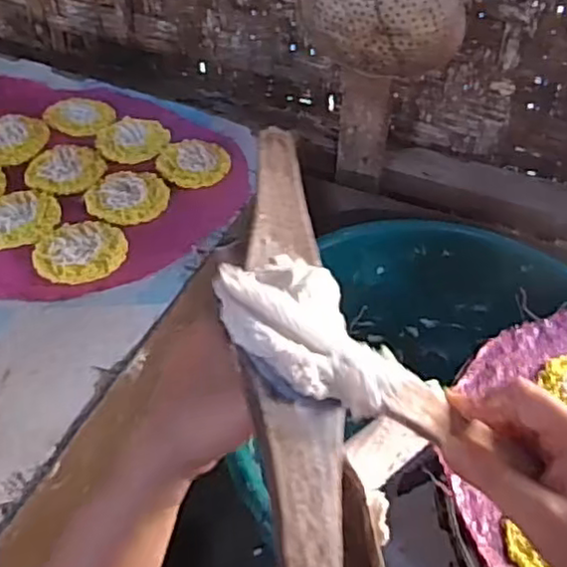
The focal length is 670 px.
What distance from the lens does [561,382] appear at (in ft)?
2.076

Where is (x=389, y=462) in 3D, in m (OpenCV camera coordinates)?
(0.068, 0.108, 0.440)

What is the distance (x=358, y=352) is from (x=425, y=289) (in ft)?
1.729

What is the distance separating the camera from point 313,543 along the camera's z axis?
28.5cm

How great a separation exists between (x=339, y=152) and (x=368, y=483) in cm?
52.8

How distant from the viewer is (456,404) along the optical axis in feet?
1.176

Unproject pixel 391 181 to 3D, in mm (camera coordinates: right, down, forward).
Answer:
(147, -141, 885)

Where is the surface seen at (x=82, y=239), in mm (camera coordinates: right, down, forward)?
(-189, -47, 658)

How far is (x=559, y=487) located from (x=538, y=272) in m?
0.479

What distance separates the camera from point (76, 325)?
0.595 meters

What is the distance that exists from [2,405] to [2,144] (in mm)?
330

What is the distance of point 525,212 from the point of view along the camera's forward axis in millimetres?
893

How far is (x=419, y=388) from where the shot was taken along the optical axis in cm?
35.1

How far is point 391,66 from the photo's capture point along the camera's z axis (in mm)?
713

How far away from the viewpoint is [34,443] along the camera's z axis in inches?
20.63

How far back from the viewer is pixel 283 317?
0.327 metres

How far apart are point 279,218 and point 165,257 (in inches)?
11.18
